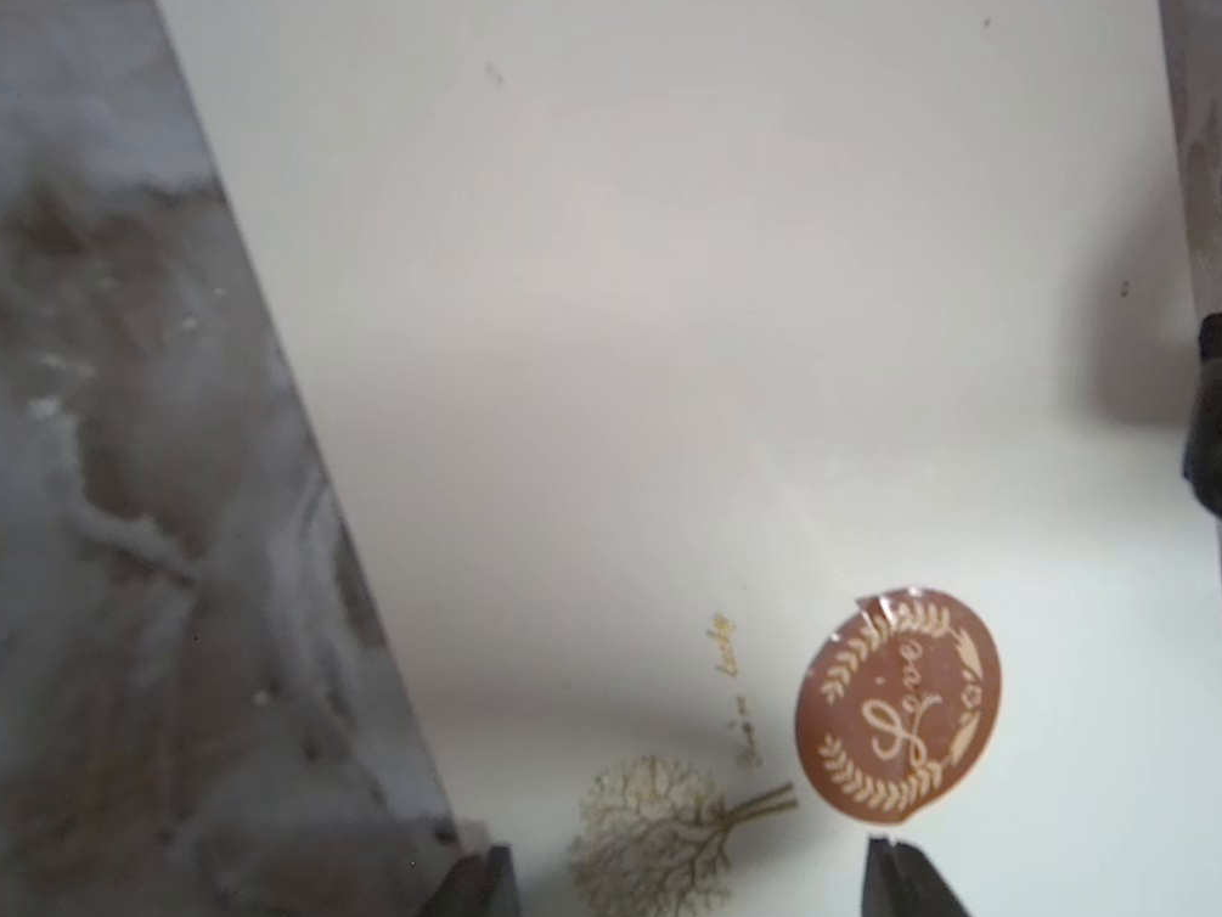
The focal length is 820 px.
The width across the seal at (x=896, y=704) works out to 34 mm.
